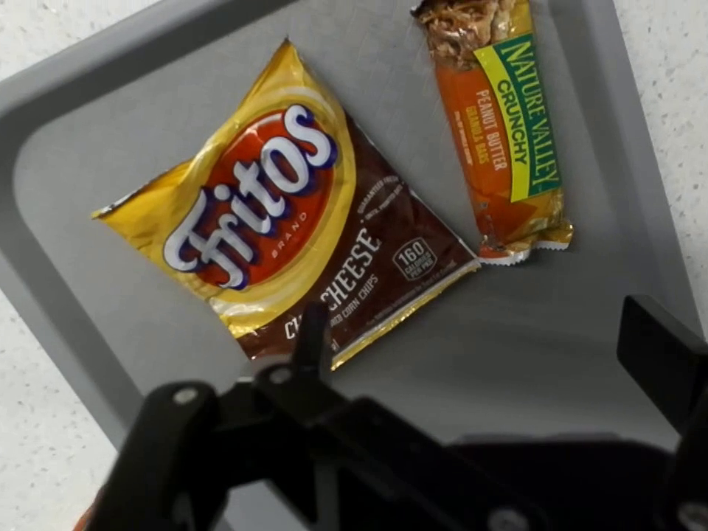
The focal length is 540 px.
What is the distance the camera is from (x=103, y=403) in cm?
28.4

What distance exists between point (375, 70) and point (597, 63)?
97 millimetres

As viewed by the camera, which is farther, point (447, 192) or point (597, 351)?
point (597, 351)

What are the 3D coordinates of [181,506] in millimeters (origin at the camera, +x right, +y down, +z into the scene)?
(-26, 37, 84)

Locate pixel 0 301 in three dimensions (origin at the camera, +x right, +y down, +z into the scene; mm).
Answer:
(-182, 18, 285)

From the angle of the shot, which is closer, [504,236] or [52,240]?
[504,236]

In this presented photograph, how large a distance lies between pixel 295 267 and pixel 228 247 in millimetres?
31

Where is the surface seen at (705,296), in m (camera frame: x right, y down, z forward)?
(0.188, 0.017, 0.282)

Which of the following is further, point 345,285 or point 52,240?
point 52,240

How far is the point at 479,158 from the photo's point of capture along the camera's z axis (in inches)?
9.16

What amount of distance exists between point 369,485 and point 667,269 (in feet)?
0.76

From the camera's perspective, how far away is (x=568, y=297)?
0.916 ft

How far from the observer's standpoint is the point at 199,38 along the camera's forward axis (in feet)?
0.78

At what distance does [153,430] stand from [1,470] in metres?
0.29

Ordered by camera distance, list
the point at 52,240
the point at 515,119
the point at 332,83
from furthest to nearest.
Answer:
the point at 52,240 > the point at 332,83 > the point at 515,119

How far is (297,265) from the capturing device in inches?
9.91

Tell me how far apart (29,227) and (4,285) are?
29mm

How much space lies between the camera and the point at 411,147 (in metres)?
0.25

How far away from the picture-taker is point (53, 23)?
0.793 feet

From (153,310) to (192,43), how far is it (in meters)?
0.13

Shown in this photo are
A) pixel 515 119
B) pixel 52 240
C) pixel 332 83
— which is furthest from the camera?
pixel 52 240

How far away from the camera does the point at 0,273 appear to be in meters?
0.26

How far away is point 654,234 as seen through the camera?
0.25 metres
